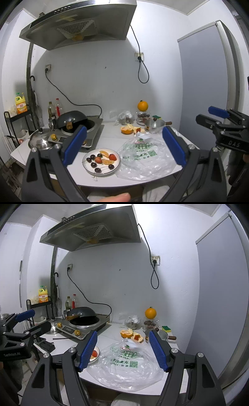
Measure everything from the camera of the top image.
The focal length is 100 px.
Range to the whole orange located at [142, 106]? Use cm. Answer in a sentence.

The camera is 79.8 cm from the whole orange located at [142, 106].

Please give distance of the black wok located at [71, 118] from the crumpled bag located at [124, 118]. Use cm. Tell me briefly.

I get 44.4 cm.

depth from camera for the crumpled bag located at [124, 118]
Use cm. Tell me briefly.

The depth is 82.7 cm.

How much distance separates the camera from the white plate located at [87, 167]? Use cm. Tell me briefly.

Estimated at 34.0 cm.

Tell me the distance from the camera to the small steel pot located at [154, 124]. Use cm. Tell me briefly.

That's 70.1 cm.

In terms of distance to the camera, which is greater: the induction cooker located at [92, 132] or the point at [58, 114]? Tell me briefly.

The point at [58, 114] sits farther back.

